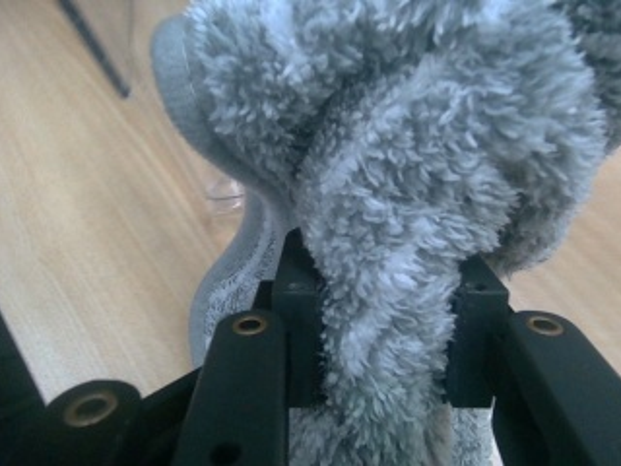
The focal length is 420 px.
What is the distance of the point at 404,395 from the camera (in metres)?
0.075

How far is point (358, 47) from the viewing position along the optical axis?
0.223 feet

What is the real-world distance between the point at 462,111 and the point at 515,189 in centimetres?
1.7

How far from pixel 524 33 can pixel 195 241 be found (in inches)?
6.15

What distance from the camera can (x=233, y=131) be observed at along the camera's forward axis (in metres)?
0.075

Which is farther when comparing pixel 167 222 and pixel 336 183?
pixel 167 222

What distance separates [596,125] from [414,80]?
3.0cm

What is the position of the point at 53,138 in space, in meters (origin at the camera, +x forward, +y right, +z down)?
(0.216, -0.128, -0.047)

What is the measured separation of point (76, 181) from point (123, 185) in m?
0.023

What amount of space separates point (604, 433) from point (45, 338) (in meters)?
0.191

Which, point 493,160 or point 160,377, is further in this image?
point 160,377

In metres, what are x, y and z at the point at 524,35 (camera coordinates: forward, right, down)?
(0.062, 0.033, -0.030)

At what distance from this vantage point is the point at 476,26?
0.063 metres

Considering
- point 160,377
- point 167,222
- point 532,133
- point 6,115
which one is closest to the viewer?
point 532,133

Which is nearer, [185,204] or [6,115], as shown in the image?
[185,204]

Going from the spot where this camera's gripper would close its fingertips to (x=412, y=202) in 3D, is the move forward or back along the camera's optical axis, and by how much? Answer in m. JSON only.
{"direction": "back", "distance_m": 0.040}

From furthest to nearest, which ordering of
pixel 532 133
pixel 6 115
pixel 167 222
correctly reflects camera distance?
pixel 6 115 > pixel 167 222 > pixel 532 133

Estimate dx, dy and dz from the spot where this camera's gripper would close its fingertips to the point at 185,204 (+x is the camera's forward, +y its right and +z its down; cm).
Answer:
(8.6, -7.2, -1.9)

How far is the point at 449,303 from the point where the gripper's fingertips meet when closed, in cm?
4.0

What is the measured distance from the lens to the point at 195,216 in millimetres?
195

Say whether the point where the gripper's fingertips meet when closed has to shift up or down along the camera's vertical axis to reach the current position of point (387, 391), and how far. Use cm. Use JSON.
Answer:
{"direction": "down", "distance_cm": 2.2}

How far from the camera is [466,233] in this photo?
7.3cm

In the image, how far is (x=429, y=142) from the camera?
0.067 metres

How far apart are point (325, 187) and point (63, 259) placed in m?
0.161

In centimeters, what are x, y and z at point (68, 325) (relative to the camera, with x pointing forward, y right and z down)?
(17.7, -9.8, 3.8)

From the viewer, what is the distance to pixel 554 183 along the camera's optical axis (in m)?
0.069

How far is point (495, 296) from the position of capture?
2.84 inches
